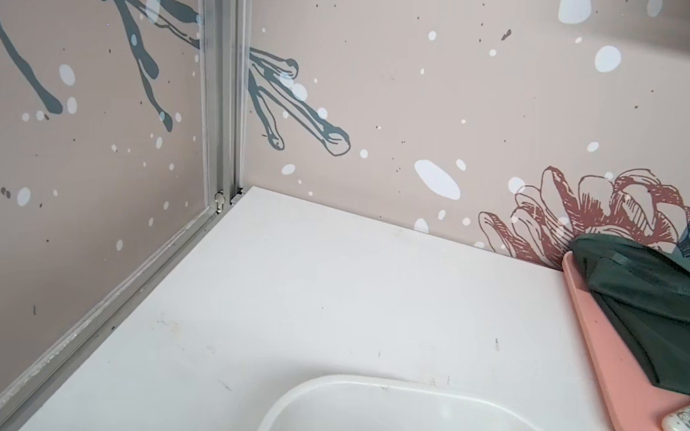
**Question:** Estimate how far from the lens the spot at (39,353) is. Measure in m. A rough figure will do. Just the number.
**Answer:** 0.33

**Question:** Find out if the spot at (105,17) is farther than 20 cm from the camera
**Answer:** yes

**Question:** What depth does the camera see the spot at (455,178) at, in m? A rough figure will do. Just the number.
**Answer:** 0.52

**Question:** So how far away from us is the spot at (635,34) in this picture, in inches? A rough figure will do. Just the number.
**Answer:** 17

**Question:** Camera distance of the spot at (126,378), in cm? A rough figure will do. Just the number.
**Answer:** 27

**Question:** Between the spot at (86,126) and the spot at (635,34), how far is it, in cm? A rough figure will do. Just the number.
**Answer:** 51

